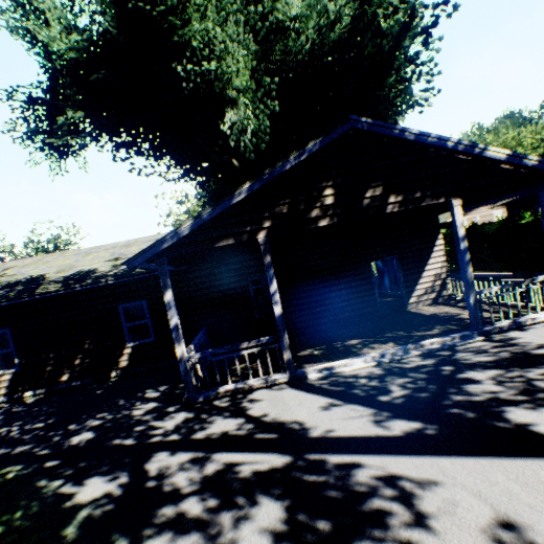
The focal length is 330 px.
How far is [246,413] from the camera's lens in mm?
6791

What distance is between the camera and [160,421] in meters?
7.35

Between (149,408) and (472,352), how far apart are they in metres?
7.95

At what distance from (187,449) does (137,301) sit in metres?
8.09

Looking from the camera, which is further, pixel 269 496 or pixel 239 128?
pixel 239 128

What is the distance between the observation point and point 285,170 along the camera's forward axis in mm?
7701

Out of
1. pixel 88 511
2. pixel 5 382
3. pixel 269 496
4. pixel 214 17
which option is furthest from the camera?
pixel 214 17

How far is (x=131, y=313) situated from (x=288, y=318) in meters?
13.7

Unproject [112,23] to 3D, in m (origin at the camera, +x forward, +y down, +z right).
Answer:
(18.69, -13.29, -8.56)

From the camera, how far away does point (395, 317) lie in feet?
41.1

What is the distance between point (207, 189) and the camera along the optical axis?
27432mm

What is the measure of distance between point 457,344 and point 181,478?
6898 mm

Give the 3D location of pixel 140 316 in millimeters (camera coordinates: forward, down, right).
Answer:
(22435, 3025, -8825)

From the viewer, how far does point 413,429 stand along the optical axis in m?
4.95

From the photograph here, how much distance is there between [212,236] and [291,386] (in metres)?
4.02

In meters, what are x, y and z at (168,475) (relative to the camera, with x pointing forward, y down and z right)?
(5.06, 3.17, -1.60)

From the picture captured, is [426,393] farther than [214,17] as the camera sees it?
No

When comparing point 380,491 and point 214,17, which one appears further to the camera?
point 214,17

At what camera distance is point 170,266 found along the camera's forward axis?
36.1 ft

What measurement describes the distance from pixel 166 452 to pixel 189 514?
1947 mm

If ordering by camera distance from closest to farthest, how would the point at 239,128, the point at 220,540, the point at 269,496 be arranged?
1. the point at 220,540
2. the point at 269,496
3. the point at 239,128

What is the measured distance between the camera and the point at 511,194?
10458 mm

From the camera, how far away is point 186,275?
12.9m
